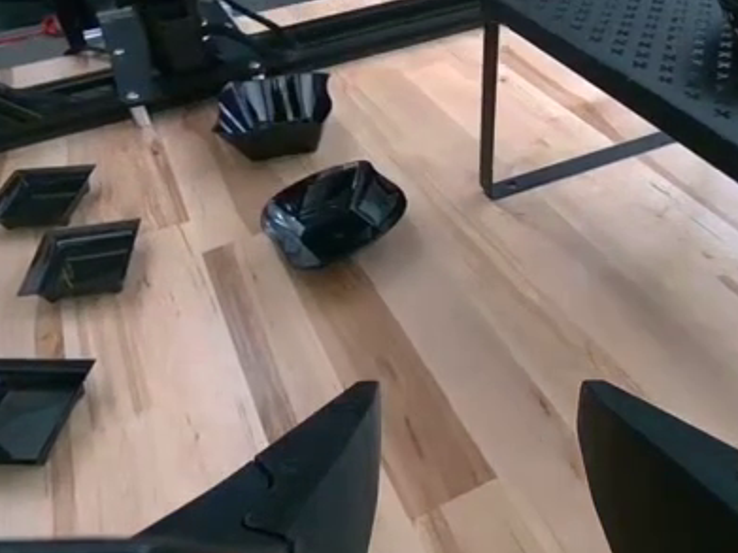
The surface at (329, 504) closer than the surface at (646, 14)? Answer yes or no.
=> yes
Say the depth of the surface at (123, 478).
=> approx. 11.7 inches
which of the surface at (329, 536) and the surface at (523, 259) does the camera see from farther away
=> the surface at (523, 259)
